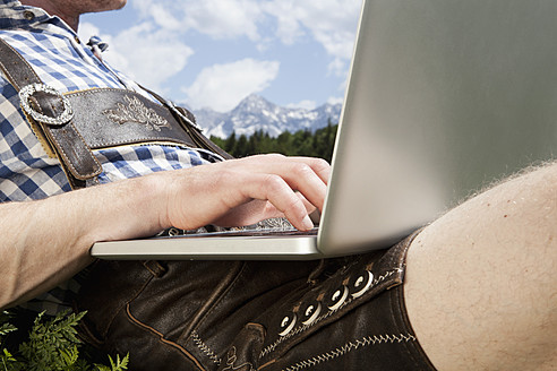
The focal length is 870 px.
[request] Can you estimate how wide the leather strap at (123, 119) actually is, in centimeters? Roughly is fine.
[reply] 6 cm or so.
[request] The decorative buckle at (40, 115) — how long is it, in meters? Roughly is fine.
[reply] Roughly 0.06 m.
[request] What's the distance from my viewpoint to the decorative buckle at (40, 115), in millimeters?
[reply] Estimated at 880 mm.
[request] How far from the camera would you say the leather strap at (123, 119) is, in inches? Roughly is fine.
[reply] Close to 38 in.
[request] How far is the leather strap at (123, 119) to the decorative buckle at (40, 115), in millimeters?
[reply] Looks like 107 mm.
